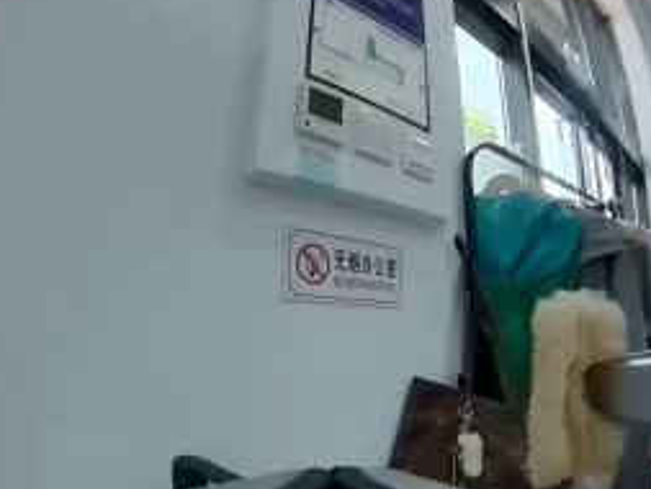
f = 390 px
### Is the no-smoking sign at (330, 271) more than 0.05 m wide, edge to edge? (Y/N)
Y

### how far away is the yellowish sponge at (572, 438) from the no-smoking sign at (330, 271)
0.503 m

